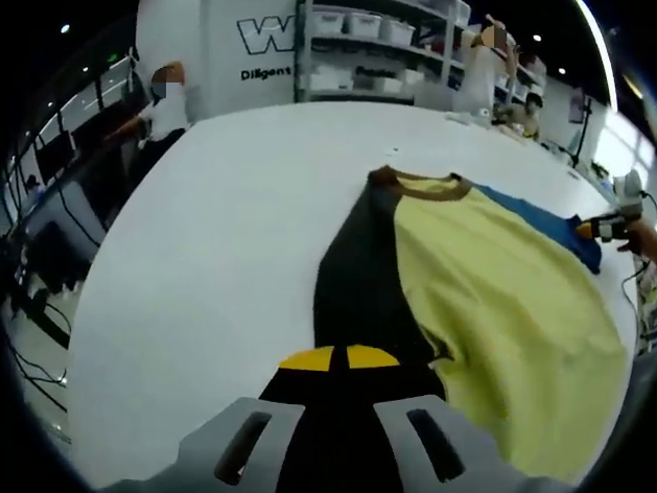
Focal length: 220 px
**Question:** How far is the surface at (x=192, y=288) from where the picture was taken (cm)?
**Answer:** About 15.3cm.

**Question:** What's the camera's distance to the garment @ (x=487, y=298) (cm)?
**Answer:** I'd estimate 13.7cm.

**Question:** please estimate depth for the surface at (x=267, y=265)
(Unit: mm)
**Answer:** I'd say 172mm.

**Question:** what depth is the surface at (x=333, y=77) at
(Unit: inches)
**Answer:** The surface at (x=333, y=77) sits about 61.8in away.

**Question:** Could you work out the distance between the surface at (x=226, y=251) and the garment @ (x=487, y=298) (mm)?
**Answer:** Straight line: 222mm.

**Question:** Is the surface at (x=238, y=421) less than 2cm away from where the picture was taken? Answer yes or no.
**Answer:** no

